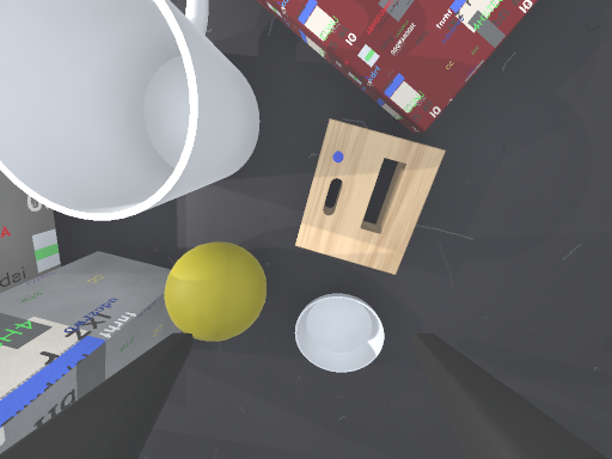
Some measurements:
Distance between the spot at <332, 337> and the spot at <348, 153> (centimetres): 12.5
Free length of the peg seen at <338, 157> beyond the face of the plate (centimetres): 4.0
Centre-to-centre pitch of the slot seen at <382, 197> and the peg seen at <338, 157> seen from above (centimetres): 3.2
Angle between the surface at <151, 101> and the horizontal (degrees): 1
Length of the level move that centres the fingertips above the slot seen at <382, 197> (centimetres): 6.6
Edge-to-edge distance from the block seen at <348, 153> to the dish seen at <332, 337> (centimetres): 2.5
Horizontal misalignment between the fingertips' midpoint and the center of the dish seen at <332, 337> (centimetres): 4.0
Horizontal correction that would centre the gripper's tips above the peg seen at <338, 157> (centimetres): 7.7
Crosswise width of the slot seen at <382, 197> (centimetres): 1.2
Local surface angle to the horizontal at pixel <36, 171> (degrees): 87
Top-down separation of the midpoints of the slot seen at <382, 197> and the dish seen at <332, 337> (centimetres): 9.4
